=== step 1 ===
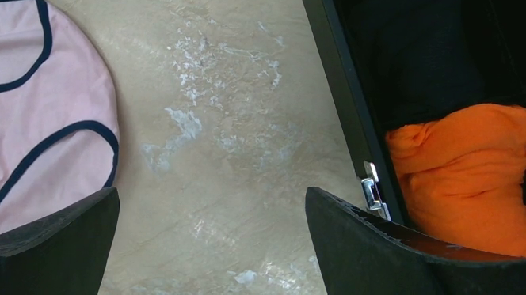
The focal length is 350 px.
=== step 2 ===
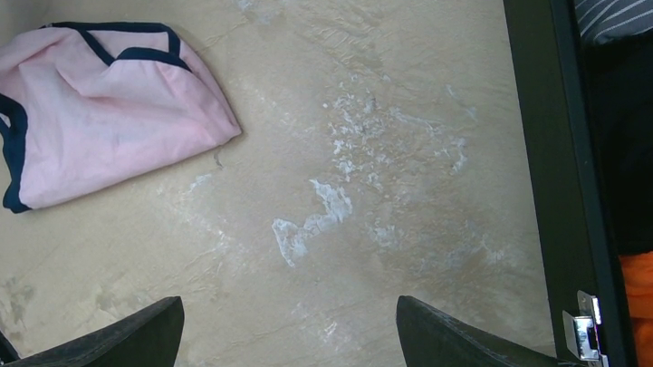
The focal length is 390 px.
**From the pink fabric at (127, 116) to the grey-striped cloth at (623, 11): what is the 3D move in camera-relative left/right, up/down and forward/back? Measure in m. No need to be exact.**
0.26 metres right, then 0.01 metres up, then 0.15 metres back

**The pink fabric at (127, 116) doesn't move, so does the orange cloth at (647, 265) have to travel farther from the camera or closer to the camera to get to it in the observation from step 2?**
Farther

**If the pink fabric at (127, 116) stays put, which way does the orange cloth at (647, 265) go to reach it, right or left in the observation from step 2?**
Left

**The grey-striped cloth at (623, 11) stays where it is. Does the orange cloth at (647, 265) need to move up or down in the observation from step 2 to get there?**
Up

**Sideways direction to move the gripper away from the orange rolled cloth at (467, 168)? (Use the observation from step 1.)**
Left

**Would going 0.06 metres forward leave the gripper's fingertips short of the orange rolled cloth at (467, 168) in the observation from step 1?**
No

